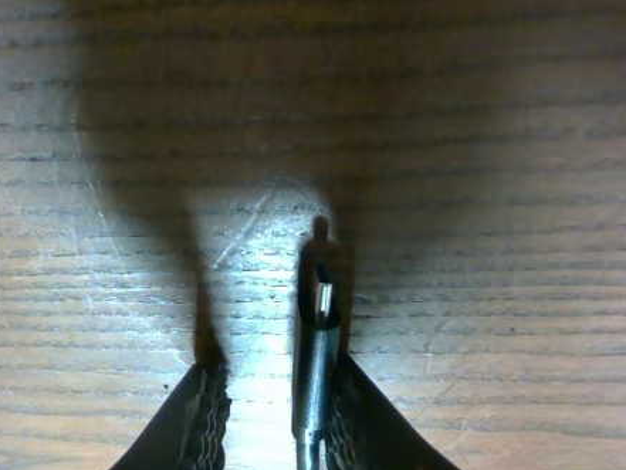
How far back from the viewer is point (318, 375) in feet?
0.30

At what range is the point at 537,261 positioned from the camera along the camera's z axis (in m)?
0.08

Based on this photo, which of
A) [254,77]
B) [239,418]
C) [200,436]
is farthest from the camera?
[239,418]

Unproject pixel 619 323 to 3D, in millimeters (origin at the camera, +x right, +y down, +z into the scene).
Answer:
(57, 16, 93)

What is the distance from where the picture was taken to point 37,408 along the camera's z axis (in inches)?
3.91

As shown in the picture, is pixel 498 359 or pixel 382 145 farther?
pixel 498 359

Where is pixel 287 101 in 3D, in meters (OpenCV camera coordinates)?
(-0.004, -0.018, 0.062)

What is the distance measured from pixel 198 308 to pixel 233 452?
0.169 feet

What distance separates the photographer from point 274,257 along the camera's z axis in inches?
3.07

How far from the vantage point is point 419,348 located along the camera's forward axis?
0.09 m

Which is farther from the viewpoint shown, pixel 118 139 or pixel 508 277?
pixel 508 277

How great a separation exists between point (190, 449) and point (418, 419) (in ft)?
0.19

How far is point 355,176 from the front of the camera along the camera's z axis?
0.07m

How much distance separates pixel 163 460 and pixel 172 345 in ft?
0.10

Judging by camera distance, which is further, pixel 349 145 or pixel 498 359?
pixel 498 359

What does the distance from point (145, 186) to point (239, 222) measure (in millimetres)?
16

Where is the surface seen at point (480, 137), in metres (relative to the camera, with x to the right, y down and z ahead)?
(0.023, -0.014, 0.068)

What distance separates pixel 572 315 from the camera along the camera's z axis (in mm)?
91

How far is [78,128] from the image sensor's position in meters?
0.06

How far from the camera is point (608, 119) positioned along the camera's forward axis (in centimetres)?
6.7

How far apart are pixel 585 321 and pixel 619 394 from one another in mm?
28

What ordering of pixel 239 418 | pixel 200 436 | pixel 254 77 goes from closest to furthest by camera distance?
1. pixel 254 77
2. pixel 200 436
3. pixel 239 418

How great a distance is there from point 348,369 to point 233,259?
3.7 cm
